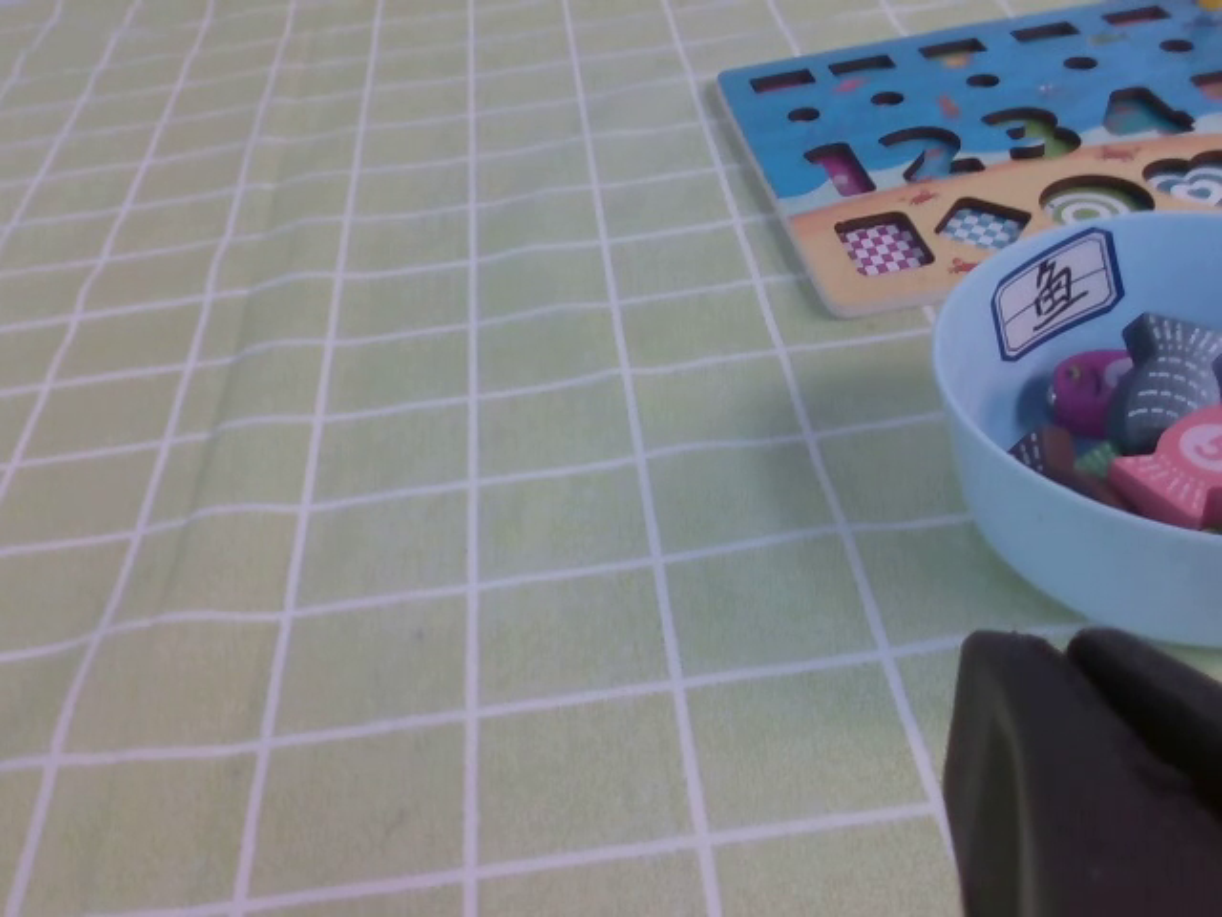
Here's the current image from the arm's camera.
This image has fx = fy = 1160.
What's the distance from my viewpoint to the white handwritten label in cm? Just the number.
30.6

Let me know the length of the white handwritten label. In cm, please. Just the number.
3.6

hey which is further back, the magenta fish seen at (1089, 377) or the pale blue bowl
magenta fish

